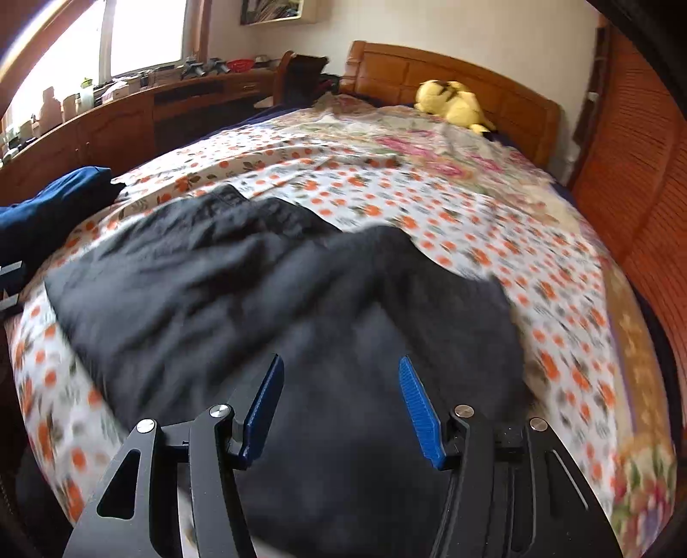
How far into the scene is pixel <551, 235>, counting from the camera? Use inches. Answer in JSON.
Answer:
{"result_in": 18.2}
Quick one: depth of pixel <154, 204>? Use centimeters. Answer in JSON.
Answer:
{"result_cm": 36.4}
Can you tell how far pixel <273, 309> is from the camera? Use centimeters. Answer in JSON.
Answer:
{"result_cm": 21.2}
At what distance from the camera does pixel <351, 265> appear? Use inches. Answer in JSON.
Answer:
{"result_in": 10.3}
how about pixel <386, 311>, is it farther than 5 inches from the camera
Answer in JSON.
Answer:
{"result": true}
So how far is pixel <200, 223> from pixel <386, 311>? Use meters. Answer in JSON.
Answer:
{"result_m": 0.255}
